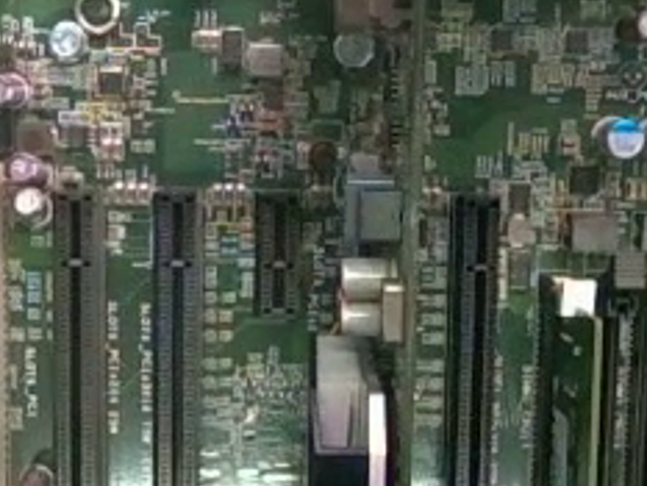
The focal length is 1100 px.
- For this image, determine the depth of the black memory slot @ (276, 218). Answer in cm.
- 22.7 centimeters
